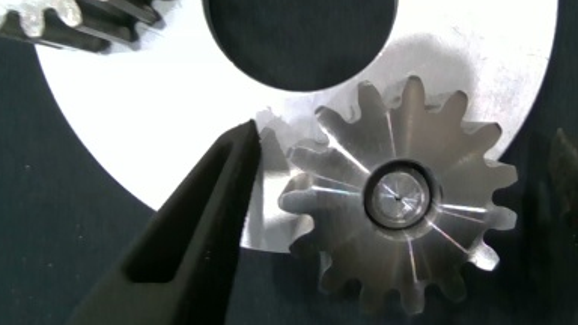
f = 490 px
Q1. Who's closer to the camera, the larger gear at x=396, y=199 or the spot at x=566, y=252?
A1. larger gear at x=396, y=199

Q2. Relative to the spot at x=187, y=288, how far back does the spot at x=161, y=68 sit? In millimeters, please.
A2. 49

Q3. Would you say the round silver plate at x=486, y=21 lies more than 70 mm from where the camera is?
A3. yes

Q4. Please tell me the depth of the spot at x=240, y=85 as seen from the camera. In millimeters, please.
A4. 127

